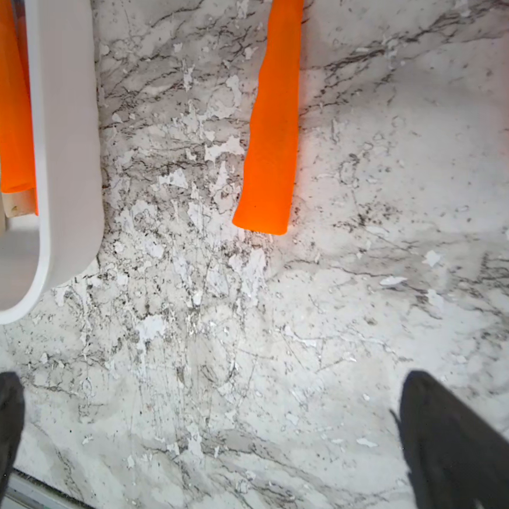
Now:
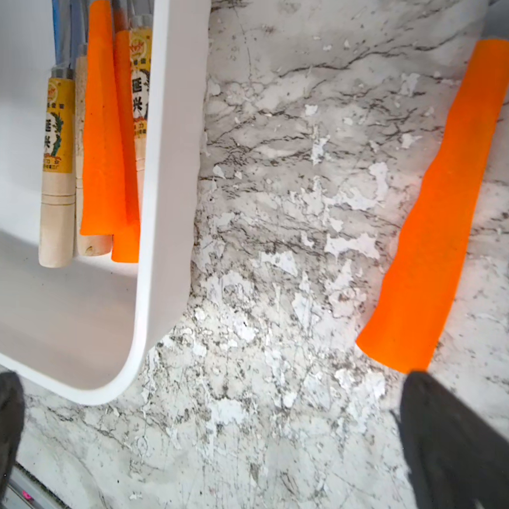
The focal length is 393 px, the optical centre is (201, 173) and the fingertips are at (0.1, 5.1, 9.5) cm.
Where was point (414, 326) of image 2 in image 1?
[268, 193]
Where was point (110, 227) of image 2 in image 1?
[25, 178]
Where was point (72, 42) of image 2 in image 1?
out of view
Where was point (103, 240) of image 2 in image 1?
[25, 198]
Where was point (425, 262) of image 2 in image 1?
[271, 143]
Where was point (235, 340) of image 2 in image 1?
[149, 260]
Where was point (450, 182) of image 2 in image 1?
[276, 75]
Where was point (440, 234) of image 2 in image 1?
[277, 118]
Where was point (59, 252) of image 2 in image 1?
out of view
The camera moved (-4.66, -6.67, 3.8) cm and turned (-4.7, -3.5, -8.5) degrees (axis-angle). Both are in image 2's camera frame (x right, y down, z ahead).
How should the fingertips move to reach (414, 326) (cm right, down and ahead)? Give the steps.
In image 1: (268, 193)
Lens distortion: small
Without the rotation = (268, 193) rotated by (4.7, 3.5, 8.5) degrees = (291, 172)
Disparity in y = 172 - 326 = -154 px
Pixels from centre = 172 - 173 = -1 px
Depth = (focal length * move down - pixels from centre * move ahead) / disparity = (393 * (-6.67) - (-1) * 3.8) / (-154) = (-2621.31 - (-3.8)) / (-154) = -2617.51 / (-154) = 17.0 cm
Right of the camera: about 9.2 cm
Down from the camera: about 6.2 cm
From the fingertips = (right, down, depth) - fingertips = (9.2, 6.2, 17.0) - (0.1, 5.1, 9.5) = (9.1, 1.1, 7.5) cm
Would the fingertips close on that exact spot? no
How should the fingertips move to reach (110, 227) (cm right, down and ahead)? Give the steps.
In image 1: (25, 178)
Lens distortion: small
Without the rotation = (25, 178) rotated by (4.7, 3.5, 8.5) degrees = (56, 122)
Disparity in y = 122 - 227 = -105 px
Pixels from centre = 122 - 173 = -51 px
Depth = (focal length * move down - pixels from centre * move ahead) / disparity = (393 * (-6.67) - (-51) * 3.8) / (-105) = (-2621.31 - (-193.8)) / (-105) = -2427.51 / (-105) = 23.1 cm
Right of the camera: about -5.4 cm
Down from the camera: about 3.0 cm
From the fingertips = (right, down, depth) - fingertips = (-5.4, 3.0, 23.1) - (0.1, 5.1, 9.5) = (-5.5, -2.1, 13.6) cm
Would the fingertips close on that exact spot? no
